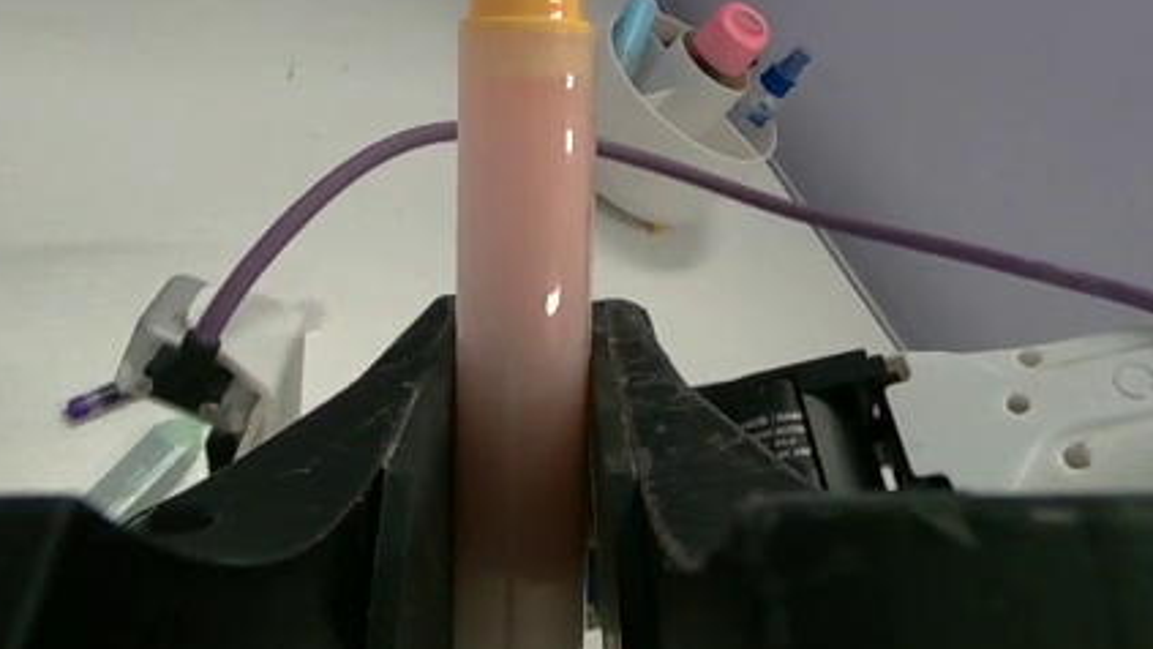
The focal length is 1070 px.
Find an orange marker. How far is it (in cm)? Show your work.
Pixel: (527, 143)
Edge pixels: (459, 266), (590, 268)
Span in the image = sqrt((590 - 459)^2 + (268 - 266)^2) = 131 px
Real span ≈ 1.4 cm
Depth = focal length * real span / span in the image = 1070 * 1.4 / 131 = 11.4 cm
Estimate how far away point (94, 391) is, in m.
0.455
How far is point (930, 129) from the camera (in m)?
0.919
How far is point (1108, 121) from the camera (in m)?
0.814
